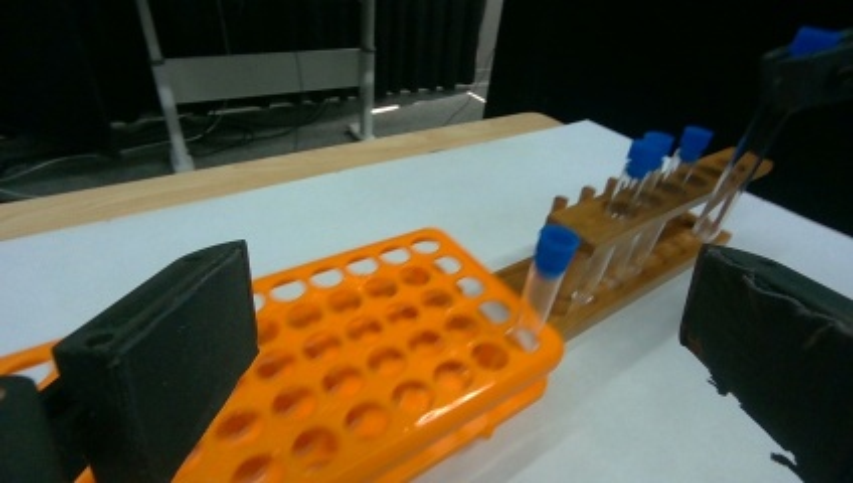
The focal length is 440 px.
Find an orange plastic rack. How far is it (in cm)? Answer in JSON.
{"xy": [389, 375], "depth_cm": 20.0}
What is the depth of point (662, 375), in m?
0.28
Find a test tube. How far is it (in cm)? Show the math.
Location: (558, 242)
Edge pixels: (525, 280), (556, 293)
Size in pixels = √((556 − 525)² + (293 − 280)²) = 34 px
Actual size ≈ 1.5 cm
Depth = focal length × actual size / size in pixels = 440 × 1.5 / 34 = 19.4 cm
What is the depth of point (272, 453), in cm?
16.5
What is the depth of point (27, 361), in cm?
18.6
